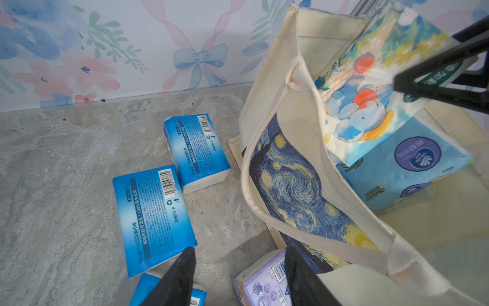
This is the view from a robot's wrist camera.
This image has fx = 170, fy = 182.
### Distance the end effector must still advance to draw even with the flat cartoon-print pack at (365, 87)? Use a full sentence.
Moving straight along its axis, the tool tip reaches the level of the flat cartoon-print pack at (365, 87) after 14.2 cm.

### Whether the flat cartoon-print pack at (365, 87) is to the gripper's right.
yes

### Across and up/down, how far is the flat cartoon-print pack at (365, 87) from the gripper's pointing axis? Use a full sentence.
Aligning the claw with the flat cartoon-print pack at (365, 87) in the gripper's frame takes 14.0 cm right and 6.5 cm up.

